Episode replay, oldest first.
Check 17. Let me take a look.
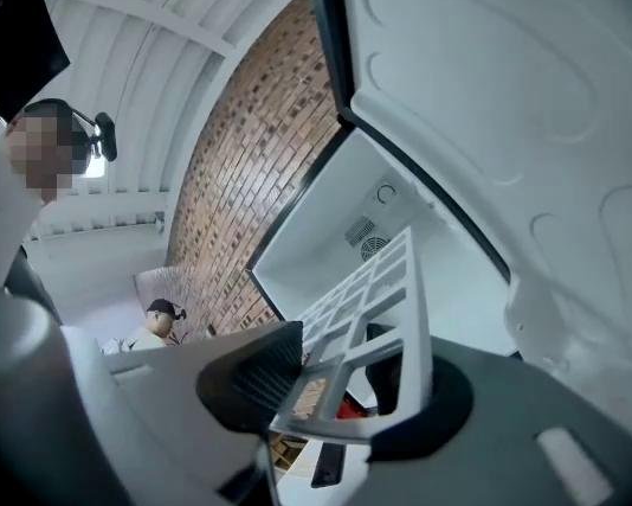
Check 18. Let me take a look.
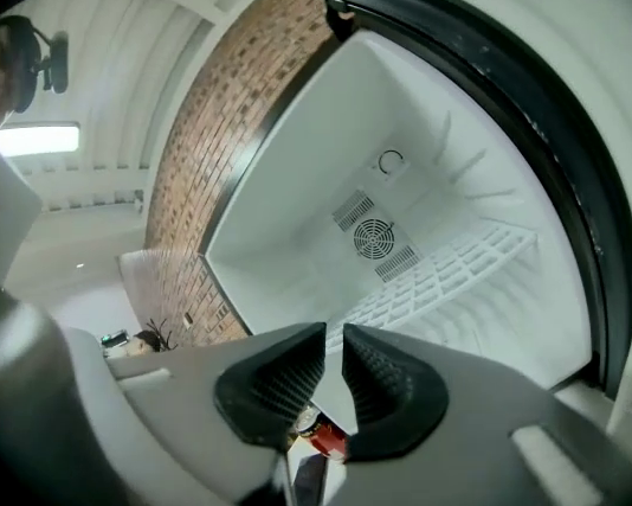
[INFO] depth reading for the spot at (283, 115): 0.15 meters
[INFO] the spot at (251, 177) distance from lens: 0.20 meters
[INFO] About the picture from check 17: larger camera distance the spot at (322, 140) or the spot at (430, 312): the spot at (322, 140)
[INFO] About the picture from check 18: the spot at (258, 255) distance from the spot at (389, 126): 0.35 meters
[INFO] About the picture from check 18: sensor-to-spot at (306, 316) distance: 0.36 meters
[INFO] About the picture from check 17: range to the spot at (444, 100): 0.08 meters
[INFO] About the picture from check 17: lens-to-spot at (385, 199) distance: 0.42 meters
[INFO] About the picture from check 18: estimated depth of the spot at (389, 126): 0.24 meters
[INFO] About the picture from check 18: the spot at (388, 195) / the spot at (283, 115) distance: 0.24 meters
